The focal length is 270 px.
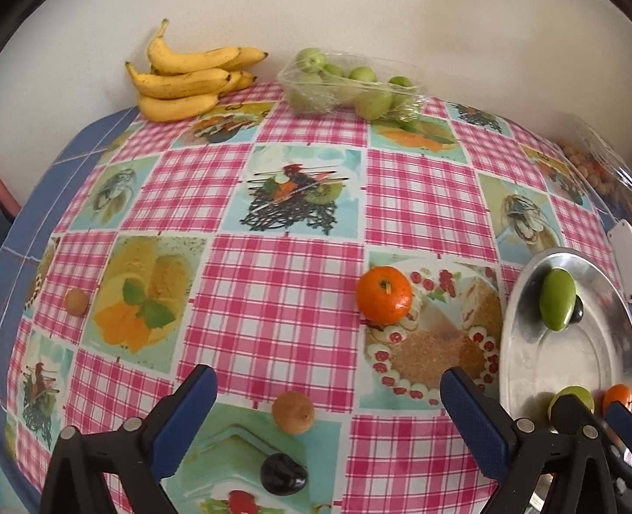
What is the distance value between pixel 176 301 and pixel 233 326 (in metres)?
0.054

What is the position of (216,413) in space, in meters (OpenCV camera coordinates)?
(-0.065, 0.098, 0.143)

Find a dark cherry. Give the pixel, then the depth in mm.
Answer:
[284,473], 109 mm

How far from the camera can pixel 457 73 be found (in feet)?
1.032

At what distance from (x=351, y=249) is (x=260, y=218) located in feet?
0.262

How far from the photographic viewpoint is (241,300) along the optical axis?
0.184 m

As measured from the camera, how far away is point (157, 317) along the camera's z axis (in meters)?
0.178

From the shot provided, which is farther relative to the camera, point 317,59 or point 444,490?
point 317,59

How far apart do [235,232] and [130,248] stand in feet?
0.364

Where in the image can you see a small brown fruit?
(292, 412)

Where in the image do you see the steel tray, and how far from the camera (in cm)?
(519, 352), 15.3 cm

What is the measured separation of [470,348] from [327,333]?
0.104m

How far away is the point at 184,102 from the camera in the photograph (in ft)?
1.036

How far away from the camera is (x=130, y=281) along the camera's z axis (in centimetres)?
19.6

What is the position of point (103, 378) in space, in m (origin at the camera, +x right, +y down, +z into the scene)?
(-0.175, 0.091, 0.150)

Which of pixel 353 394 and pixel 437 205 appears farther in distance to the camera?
pixel 437 205

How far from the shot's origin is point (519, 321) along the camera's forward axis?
16.3 centimetres

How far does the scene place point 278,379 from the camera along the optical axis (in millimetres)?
156

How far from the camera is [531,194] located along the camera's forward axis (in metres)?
0.241

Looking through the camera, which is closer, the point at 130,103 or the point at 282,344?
the point at 282,344

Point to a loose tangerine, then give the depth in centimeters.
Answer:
[384,294], 15.4 centimeters
